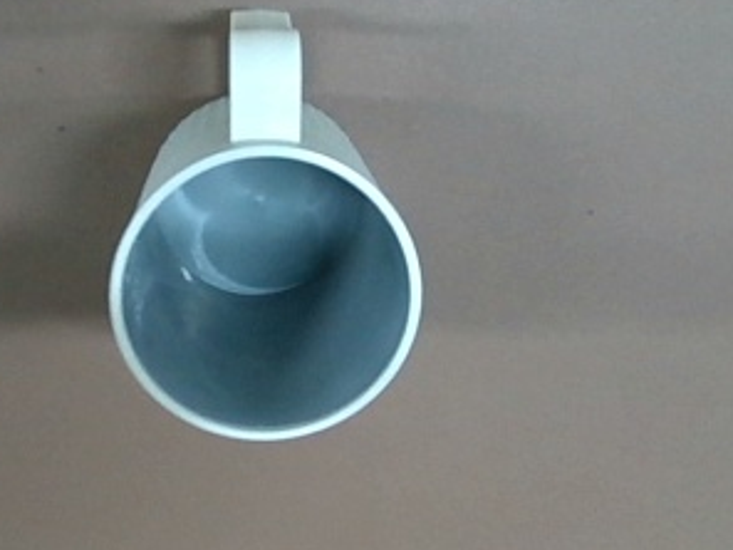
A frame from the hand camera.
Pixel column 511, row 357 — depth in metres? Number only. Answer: 0.366
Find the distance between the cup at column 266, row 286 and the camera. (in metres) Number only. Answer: 0.341
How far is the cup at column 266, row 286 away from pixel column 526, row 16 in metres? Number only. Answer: 0.125
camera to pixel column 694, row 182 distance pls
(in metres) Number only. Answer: 0.348
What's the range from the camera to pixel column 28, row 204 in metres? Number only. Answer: 0.322
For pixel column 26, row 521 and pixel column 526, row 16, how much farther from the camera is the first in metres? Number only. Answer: 0.050
